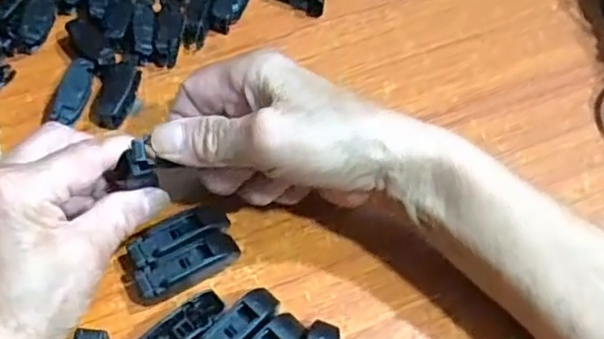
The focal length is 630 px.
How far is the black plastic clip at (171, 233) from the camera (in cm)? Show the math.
Edge pixels: (128, 255), (223, 210)
Real size ~ 5.6 cm
Apparent size = sqrt((223 - 128)**2 + (255 - 210)**2) = 105 px
Distance = focal length * real size / apparent size = 630 * 5.6 / 105 = 33.6 cm
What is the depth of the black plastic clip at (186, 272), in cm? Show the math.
Edge pixels: (135, 292), (235, 242)
Real size ~ 5.8 cm
Apparent size = sqrt((235 - 135)**2 + (292 - 242)**2) = 112 px
Distance = focal length * real size / apparent size = 630 * 5.8 / 112 = 32.6 cm
